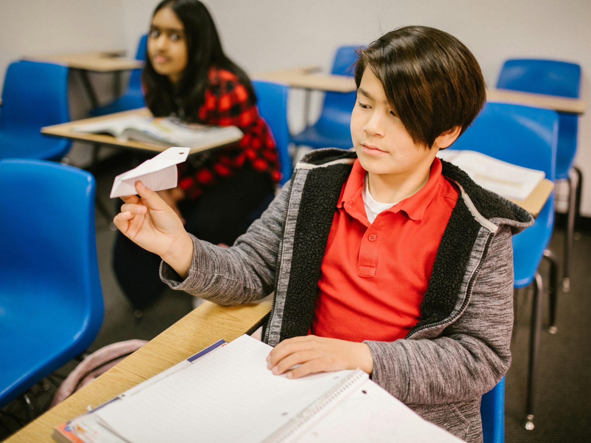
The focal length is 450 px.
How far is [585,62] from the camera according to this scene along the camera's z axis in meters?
2.78

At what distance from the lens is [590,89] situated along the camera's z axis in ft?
9.22

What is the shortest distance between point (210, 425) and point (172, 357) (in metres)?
0.20

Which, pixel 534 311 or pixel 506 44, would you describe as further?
pixel 506 44

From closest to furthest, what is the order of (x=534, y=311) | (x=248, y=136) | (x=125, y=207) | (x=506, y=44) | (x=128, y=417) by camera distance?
(x=128, y=417) < (x=125, y=207) < (x=534, y=311) < (x=248, y=136) < (x=506, y=44)

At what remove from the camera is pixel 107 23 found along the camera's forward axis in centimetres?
385

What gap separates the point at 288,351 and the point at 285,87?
1580 mm

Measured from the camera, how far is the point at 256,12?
359 centimetres

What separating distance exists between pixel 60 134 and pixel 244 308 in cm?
133

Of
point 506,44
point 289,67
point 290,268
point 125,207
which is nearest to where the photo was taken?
point 125,207

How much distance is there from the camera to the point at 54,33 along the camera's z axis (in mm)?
3354

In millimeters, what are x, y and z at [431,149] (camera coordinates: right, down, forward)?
(250, -133, 821)

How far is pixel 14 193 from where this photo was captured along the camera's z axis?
1225 millimetres

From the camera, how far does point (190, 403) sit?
1.89ft

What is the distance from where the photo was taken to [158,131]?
5.71 ft

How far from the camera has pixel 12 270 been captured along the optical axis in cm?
127

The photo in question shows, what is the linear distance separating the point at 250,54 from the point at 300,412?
3.63 meters

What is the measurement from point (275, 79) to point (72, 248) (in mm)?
1868

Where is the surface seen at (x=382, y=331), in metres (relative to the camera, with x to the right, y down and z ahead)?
(0.16, 0.21, 0.84)

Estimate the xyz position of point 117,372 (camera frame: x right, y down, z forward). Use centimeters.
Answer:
(-27, 23, 68)

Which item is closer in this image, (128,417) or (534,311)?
(128,417)

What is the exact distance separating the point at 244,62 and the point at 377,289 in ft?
11.0

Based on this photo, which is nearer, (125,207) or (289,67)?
(125,207)
